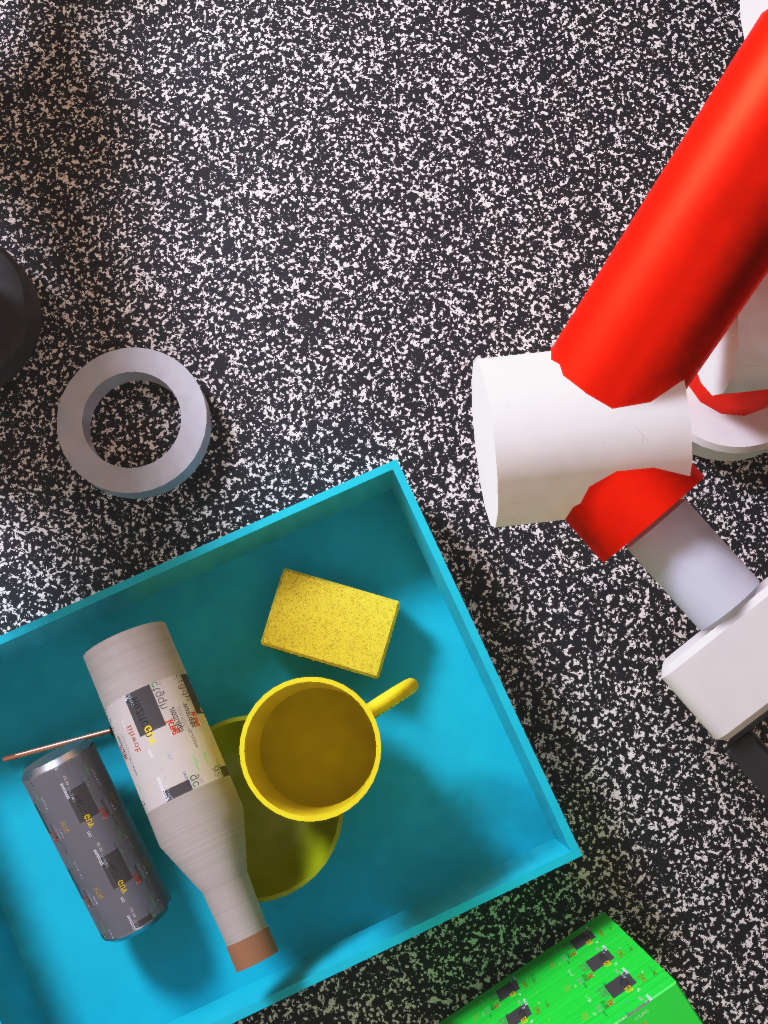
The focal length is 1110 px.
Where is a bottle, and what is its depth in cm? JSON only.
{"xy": [181, 778], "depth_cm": 72.1}
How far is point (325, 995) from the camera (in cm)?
80.1
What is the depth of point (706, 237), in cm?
58.6
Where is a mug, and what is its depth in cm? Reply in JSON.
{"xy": [314, 746], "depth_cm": 77.9}
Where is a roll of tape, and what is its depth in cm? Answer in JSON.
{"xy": [115, 375], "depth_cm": 85.5}
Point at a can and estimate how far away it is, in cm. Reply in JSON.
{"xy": [97, 840], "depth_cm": 75.3}
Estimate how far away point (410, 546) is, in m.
0.853
